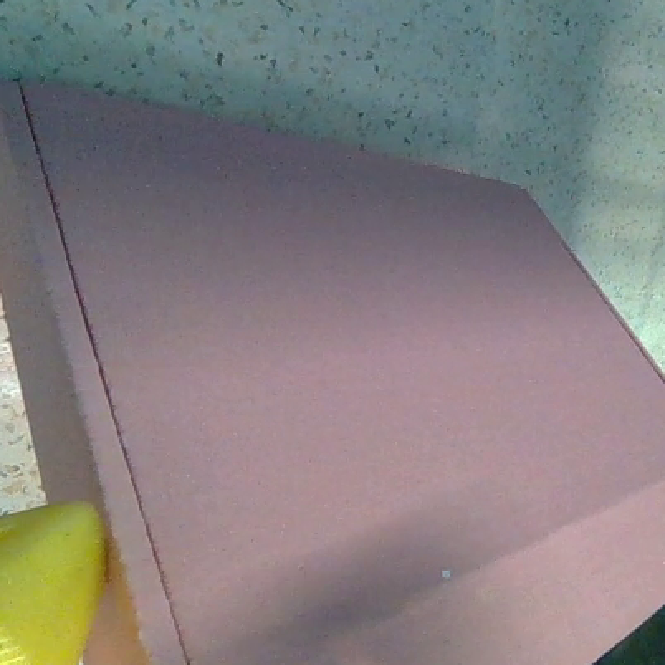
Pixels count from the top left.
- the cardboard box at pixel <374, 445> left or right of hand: Left.
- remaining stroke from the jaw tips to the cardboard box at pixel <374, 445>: 0.036 m.
